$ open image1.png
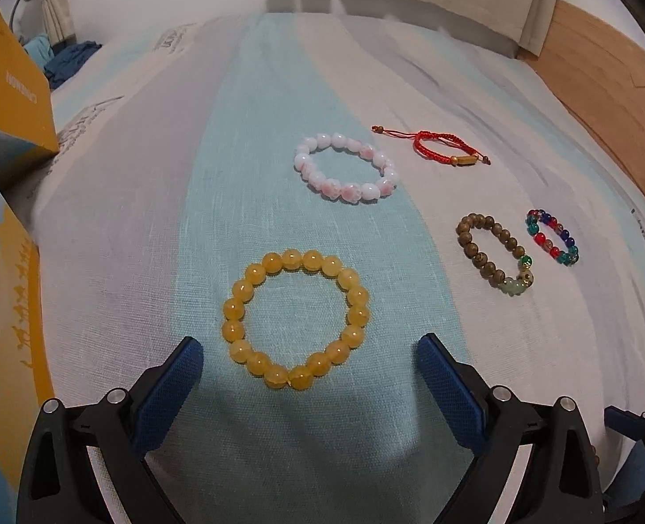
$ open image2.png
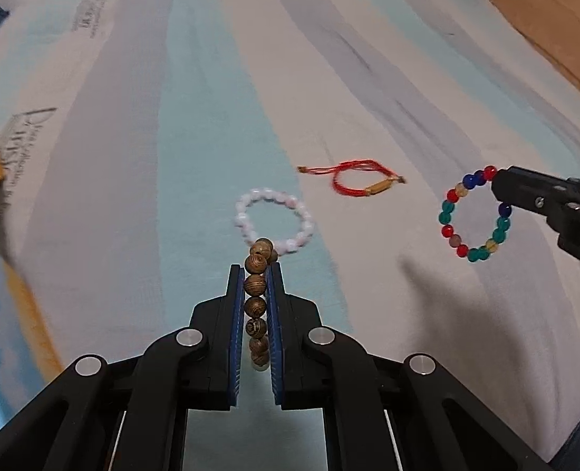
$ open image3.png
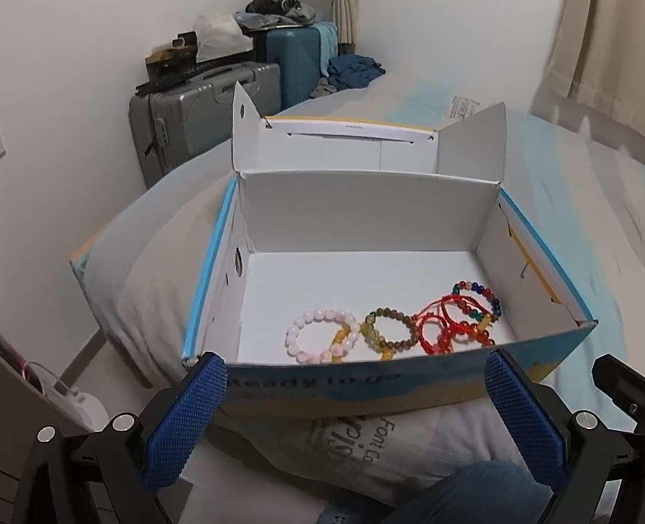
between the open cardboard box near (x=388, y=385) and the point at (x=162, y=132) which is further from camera The point at (x=162, y=132)
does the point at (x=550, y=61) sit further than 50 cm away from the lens Yes
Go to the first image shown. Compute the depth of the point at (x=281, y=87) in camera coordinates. 27.8 cm
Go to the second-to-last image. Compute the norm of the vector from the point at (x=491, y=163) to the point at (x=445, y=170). 10.2 cm
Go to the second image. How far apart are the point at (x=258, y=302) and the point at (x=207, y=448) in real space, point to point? 14.9 cm
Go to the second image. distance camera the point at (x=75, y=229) 26.5 cm
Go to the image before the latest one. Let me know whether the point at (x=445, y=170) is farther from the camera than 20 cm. Yes
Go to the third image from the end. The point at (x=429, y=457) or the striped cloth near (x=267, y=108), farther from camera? The striped cloth near (x=267, y=108)
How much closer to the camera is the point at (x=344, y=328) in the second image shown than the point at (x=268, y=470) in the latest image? 43.1 cm
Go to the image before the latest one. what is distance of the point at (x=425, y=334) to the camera 25.2 cm
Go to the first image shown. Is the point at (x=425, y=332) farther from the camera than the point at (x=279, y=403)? Yes
